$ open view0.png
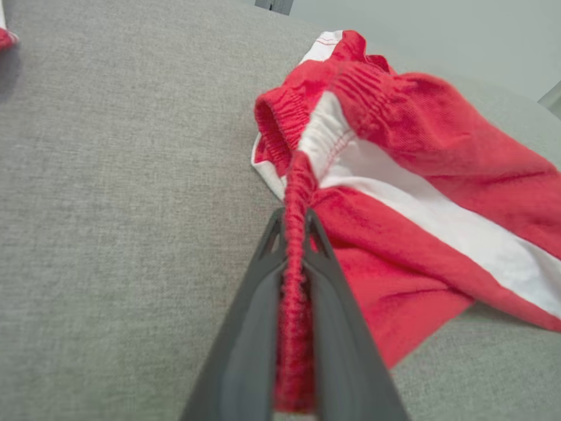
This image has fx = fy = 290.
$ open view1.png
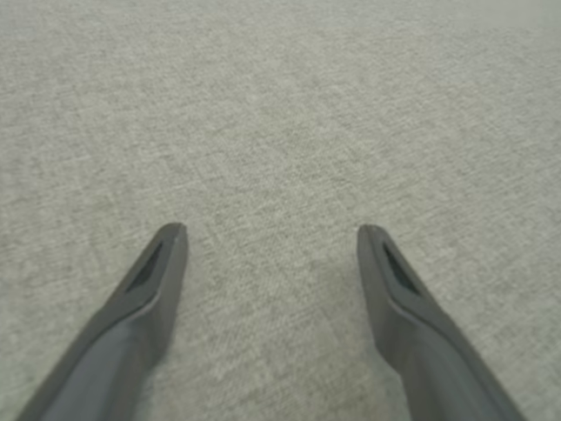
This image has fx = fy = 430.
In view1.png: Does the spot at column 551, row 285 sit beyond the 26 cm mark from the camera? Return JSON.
{"answer": false}
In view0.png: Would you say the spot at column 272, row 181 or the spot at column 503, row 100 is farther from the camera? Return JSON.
{"answer": "spot at column 503, row 100"}
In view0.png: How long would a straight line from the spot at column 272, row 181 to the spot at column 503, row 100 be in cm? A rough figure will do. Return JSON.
{"answer_cm": 47}
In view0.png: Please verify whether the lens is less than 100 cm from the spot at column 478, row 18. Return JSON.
{"answer": true}
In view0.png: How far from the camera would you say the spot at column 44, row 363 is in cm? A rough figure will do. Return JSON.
{"answer_cm": 9}
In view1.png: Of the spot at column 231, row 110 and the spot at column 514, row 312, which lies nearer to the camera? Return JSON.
{"answer": "spot at column 514, row 312"}
